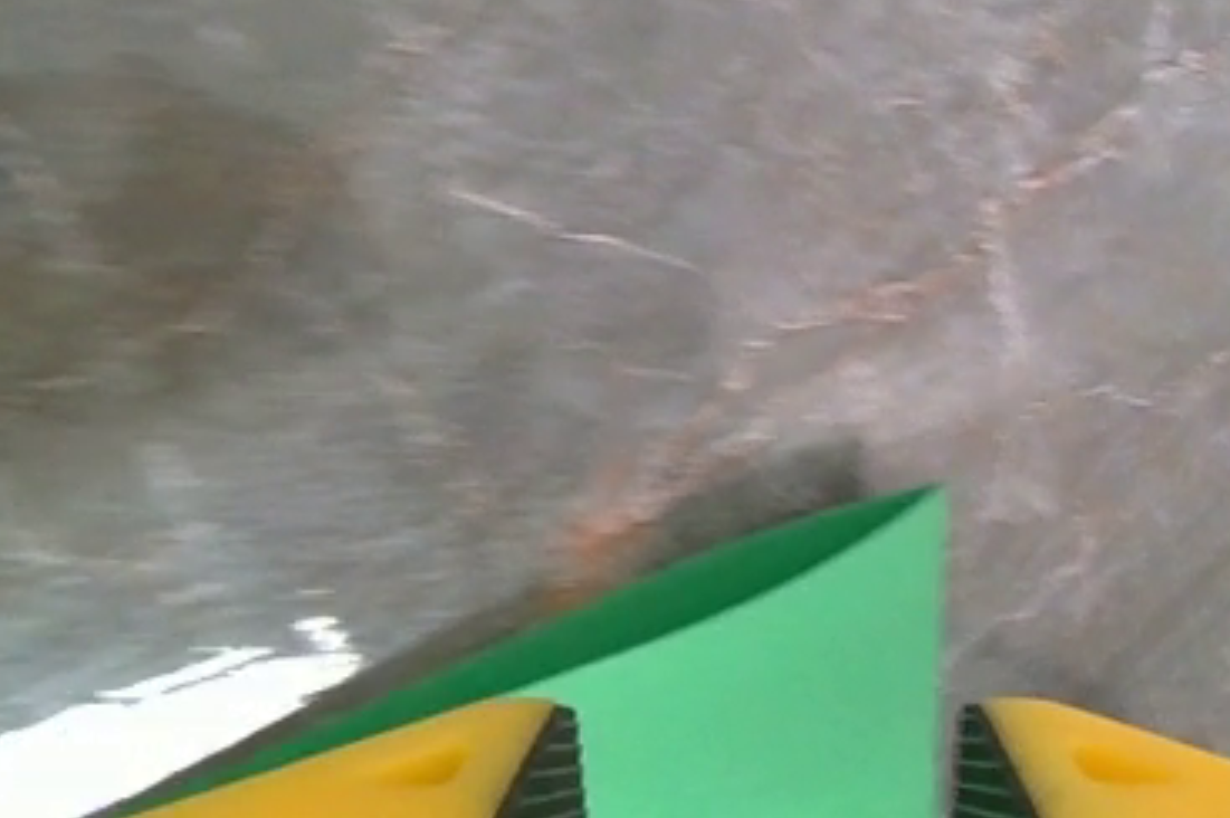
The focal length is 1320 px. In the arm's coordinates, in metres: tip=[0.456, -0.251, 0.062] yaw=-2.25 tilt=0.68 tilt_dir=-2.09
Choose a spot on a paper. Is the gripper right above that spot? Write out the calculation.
Paper: at (782, 631)
Spot straight below the gripper: (477, 504)
Gap right in the picture ≈ 0.033 m
Gap up in the picture ≈ -0.027 m
Picture right, in the arm's axes = (cos(yaw), sin(yaw)) = (cos(-2.25), sin(-2.25)) = (-0.628, -0.778)
Picture up, in the arm's axes = (-sin(yaw), cos(yaw)) = (0.778, -0.628)
Move = gap right × picture right + gap up × picture up = 0.033 × (-0.628, -0.778) + (-0.027) × (0.778, -0.628) = (-0.042, -0.009) m
Target = tip + move = (0.456, -0.251) + (-0.042, -0.009) = (0.414, -0.260) m
Length of the move = √((-0.042)² + (-0.009)²) = 0.043 m
Lined up (within 0.02 m)? 0.043 ≥ 0.02, so no
